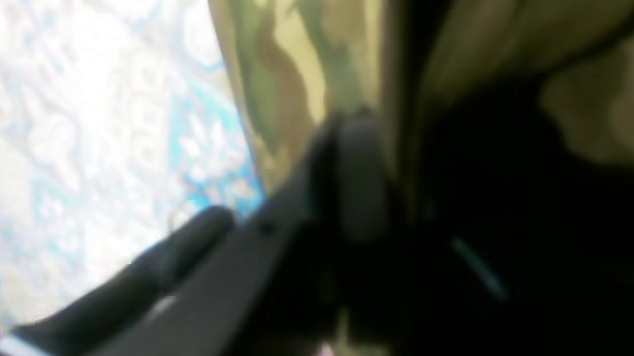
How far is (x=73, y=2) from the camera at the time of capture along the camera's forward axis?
1.098 ft

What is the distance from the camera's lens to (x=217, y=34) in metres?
0.26

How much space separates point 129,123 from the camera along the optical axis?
34.6cm

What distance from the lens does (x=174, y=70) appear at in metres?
0.30

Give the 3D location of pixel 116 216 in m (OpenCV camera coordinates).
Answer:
(-0.136, 0.027, 0.398)

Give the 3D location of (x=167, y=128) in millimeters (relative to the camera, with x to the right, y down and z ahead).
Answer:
(-83, -28, 323)

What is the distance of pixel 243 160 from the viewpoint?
0.961 feet

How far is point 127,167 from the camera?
0.36m

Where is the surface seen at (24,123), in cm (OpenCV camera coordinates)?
(-21.2, -4.0, 43.2)

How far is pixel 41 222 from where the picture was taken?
0.48 m

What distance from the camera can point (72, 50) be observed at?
0.35 metres

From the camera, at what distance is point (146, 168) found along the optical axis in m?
0.35
